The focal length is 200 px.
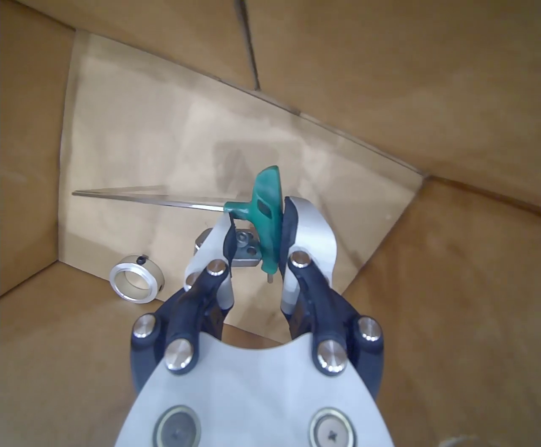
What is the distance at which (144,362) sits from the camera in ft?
0.20

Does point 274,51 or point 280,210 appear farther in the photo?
point 280,210

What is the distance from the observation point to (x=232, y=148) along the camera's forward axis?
0.15 meters

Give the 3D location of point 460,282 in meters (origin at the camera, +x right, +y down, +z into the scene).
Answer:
(0.110, 0.037, 0.102)

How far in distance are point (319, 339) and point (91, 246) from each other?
0.23m

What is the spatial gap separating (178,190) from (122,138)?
2.26 inches

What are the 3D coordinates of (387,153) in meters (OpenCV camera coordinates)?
(0.096, -0.046, 0.149)

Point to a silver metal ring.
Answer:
(135, 284)

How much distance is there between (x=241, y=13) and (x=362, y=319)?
11.0 cm

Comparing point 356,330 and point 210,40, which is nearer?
point 356,330

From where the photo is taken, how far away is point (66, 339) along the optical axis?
0.15 meters

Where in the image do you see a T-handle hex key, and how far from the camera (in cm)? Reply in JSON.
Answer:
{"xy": [268, 199], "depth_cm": 11.2}

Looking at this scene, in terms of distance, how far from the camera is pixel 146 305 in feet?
0.66

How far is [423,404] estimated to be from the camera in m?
0.09

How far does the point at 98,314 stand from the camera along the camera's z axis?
0.17m

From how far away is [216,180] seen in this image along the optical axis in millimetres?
164

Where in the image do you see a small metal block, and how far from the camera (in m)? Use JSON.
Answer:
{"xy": [246, 252], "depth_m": 0.127}

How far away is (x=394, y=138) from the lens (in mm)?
115

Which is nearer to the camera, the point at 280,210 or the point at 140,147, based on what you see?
the point at 280,210

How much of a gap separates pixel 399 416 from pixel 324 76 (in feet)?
0.60
